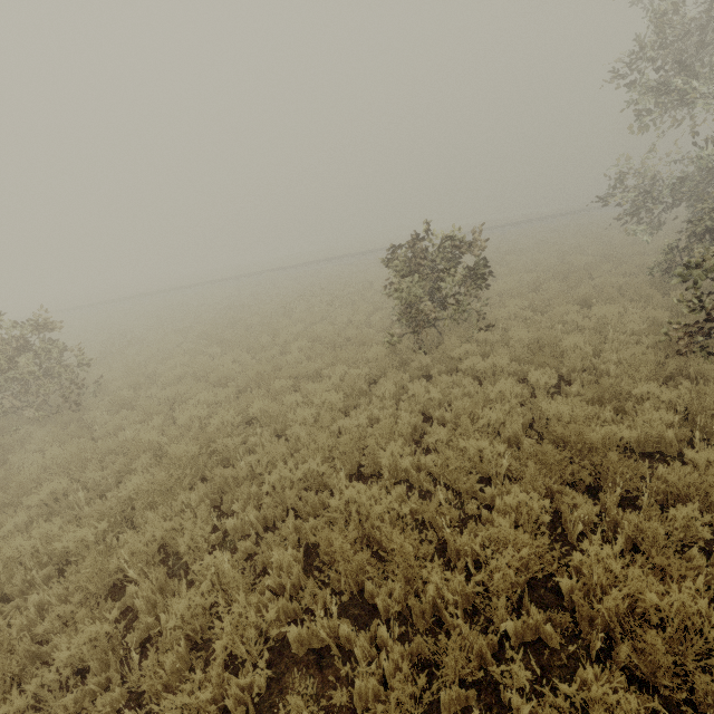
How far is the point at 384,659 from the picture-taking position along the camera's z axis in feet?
10.8

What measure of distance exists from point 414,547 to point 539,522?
145 centimetres

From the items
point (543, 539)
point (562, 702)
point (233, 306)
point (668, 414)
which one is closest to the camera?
point (562, 702)

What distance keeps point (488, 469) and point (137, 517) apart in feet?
17.1

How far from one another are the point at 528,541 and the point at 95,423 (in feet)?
32.3

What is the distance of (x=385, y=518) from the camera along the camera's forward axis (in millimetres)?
4406

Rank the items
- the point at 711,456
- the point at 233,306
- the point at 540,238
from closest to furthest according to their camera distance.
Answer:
the point at 711,456
the point at 233,306
the point at 540,238

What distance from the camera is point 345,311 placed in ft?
49.0

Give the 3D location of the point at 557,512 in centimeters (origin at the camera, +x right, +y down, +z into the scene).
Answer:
(250, 194, 445)

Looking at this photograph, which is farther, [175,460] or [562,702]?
[175,460]

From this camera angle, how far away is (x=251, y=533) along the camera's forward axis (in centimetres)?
501

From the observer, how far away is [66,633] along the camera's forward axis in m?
3.95

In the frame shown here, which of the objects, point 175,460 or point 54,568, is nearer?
point 54,568

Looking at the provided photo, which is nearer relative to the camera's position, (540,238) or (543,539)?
(543,539)

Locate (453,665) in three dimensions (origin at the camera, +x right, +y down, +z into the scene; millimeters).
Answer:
(799, 2553, 2955)

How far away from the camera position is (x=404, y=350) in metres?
9.05

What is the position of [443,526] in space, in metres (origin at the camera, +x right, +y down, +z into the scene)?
(1.06, 2.07, 4.37)

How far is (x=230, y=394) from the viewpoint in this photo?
28.8ft

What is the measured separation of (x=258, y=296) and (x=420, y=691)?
21100mm

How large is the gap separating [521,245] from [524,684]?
2388cm

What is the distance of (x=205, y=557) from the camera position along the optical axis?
13.6 feet

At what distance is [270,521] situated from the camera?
5.02m

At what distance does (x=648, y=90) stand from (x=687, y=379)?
9194 mm
